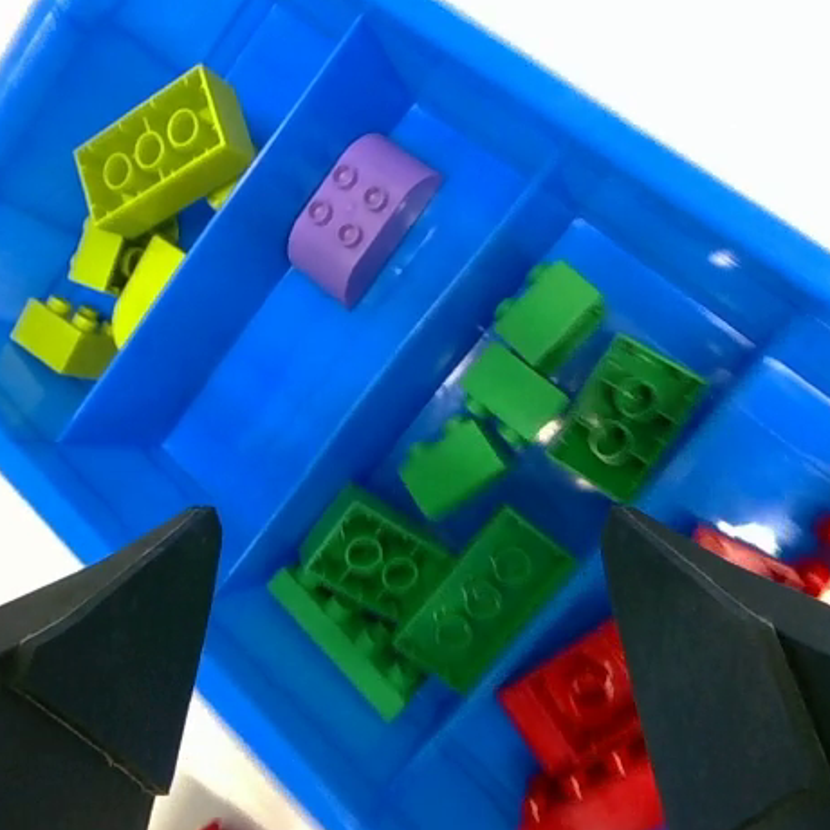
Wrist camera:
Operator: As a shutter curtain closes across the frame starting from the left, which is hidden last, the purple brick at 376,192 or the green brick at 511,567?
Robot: The green brick
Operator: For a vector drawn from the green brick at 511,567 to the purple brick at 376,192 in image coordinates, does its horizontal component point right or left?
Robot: Left
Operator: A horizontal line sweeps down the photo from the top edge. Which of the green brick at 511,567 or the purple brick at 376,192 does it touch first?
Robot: The purple brick
